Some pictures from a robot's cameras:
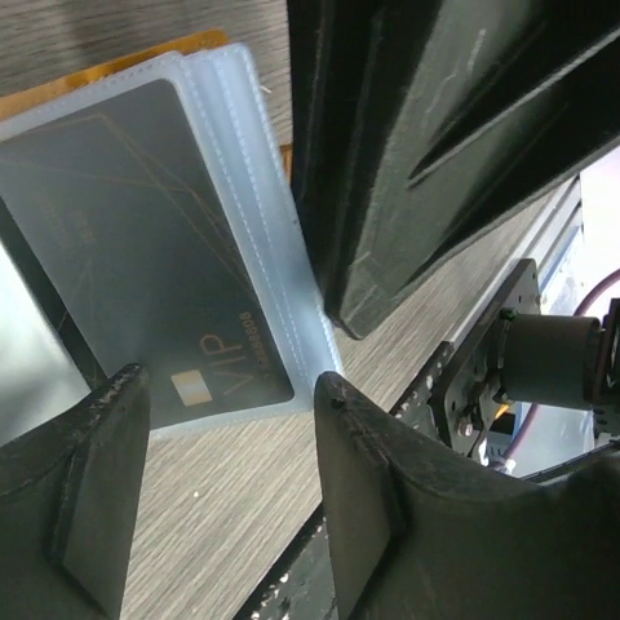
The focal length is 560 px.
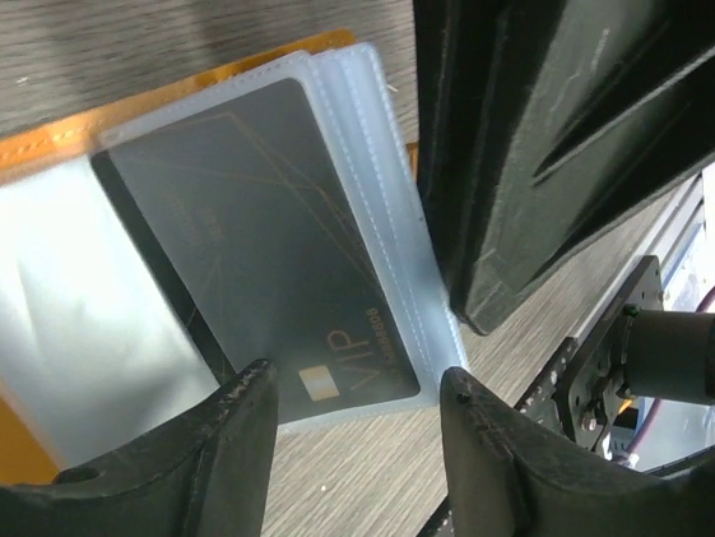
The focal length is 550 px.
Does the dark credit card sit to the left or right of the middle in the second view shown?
Left
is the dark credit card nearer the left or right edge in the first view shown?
Left
